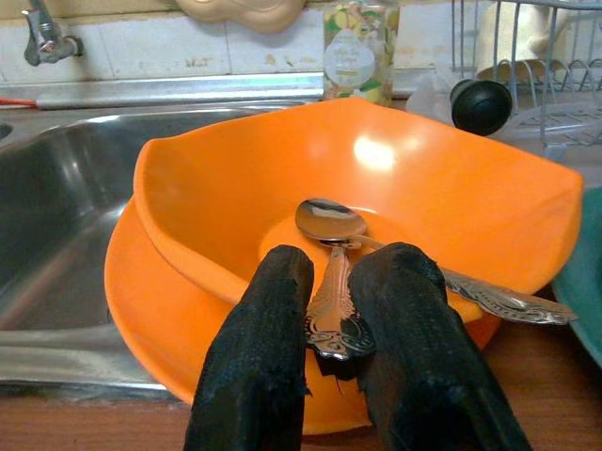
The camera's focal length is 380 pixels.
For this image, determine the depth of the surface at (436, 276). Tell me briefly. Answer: Looks like 8.2cm.
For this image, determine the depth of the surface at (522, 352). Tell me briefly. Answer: Looks like 16.1cm.
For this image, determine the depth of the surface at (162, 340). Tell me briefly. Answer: Looks like 15.2cm.
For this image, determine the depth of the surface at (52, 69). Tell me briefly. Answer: Looks like 56.9cm.
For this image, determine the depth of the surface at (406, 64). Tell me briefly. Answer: Looks like 50.7cm.
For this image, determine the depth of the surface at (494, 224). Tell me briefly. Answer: Looks like 17.3cm.
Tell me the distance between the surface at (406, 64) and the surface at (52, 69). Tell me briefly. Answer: approx 52.1cm
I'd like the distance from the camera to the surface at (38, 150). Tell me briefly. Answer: Depth: 46.3cm.
